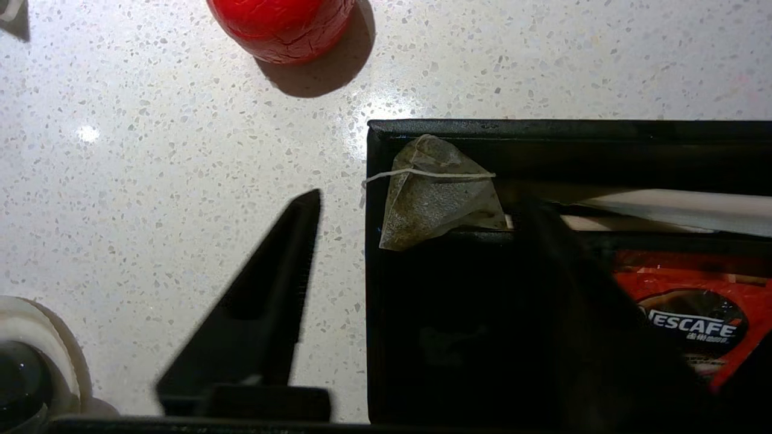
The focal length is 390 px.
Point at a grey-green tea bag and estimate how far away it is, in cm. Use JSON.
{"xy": [437, 198], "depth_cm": 12.7}
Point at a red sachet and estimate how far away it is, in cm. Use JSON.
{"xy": [688, 313], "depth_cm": 15.4}
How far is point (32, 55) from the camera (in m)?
0.250
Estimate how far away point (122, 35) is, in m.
0.241
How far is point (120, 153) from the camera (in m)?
0.245
